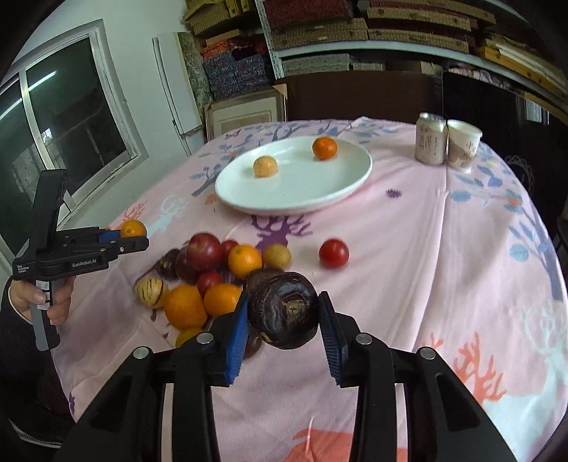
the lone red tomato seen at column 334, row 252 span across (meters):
0.031
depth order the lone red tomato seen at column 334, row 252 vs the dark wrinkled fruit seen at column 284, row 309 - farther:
lone red tomato
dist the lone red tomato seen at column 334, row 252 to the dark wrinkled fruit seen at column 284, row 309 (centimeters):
11.6
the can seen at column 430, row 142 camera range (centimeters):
29.7
